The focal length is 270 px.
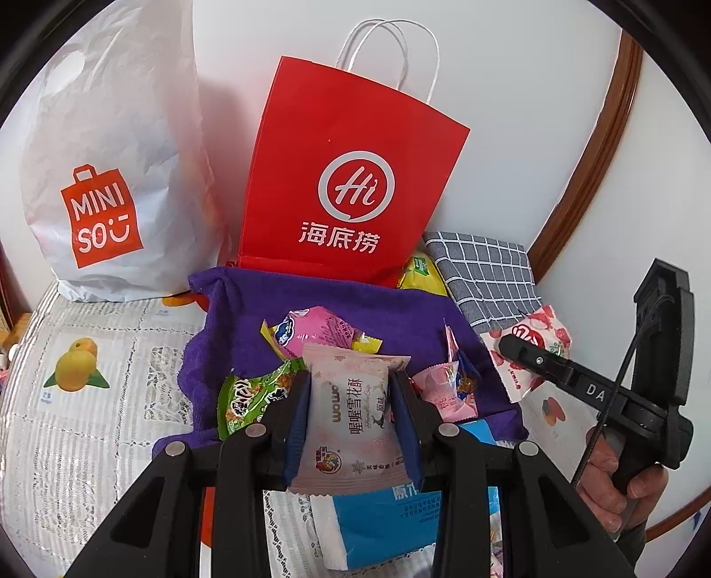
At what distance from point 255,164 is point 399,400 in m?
0.240

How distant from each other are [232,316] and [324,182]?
16.9 centimetres

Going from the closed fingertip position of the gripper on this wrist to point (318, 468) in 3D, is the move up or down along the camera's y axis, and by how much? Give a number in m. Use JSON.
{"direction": "down", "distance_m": 0.026}

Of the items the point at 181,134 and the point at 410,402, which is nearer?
the point at 410,402

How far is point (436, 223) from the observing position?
1.534ft

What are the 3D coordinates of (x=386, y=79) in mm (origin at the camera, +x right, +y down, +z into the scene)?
(48, -306, 267)

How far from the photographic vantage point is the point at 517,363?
0.583ft

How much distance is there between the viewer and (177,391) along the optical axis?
0.641 feet

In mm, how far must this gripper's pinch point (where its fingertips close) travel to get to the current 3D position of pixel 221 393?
121

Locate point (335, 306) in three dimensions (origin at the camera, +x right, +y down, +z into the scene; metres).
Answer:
(-0.019, -0.003, 0.344)

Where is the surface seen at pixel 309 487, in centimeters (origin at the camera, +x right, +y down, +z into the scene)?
(-1.6, 7.0, 9.1)

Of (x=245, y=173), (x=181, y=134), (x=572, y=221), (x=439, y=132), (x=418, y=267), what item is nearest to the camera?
(x=181, y=134)

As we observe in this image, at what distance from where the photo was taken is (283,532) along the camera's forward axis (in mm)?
144

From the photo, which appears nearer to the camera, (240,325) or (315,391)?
(315,391)

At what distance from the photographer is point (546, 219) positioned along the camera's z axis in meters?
0.547

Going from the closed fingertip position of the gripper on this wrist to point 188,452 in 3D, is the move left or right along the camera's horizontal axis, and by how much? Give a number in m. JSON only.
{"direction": "left", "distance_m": 0.048}

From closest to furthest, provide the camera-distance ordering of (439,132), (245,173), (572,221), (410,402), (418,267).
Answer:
(410,402) < (439,132) < (245,173) < (418,267) < (572,221)

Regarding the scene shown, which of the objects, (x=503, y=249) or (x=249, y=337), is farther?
(x=503, y=249)

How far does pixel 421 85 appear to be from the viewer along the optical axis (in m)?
0.282

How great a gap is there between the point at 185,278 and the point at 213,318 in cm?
7.6

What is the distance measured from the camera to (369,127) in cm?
22.6

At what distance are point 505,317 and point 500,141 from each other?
322mm

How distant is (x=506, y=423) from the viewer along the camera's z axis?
0.832 feet

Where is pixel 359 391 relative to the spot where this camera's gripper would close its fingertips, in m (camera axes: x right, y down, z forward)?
(0.004, 0.000, -0.021)

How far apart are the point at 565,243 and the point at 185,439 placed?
81.9 centimetres

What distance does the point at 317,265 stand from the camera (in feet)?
1.084

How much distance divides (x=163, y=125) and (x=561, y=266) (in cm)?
81.8
